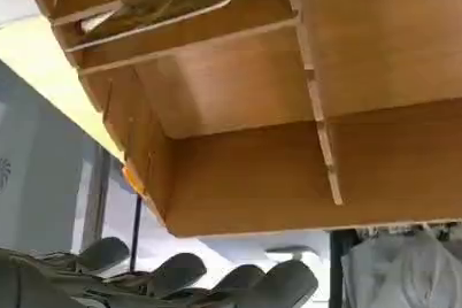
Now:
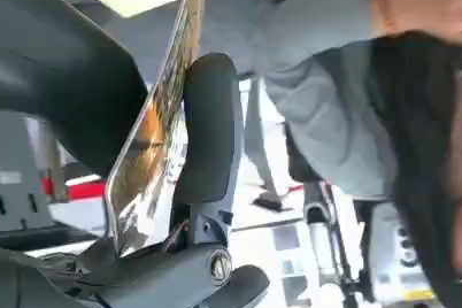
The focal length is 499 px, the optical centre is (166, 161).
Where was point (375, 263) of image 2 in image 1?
out of view
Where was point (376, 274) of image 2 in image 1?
out of view
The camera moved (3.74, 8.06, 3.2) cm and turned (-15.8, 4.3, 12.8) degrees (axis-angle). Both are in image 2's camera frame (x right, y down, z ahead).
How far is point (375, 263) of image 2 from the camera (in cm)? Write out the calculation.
In image 1: out of view, so can't triangulate
Depth by eye ≈ 170.0 cm
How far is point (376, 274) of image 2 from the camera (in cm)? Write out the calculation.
In image 1: out of view, so can't triangulate
Depth by eye ≈ 169.6 cm
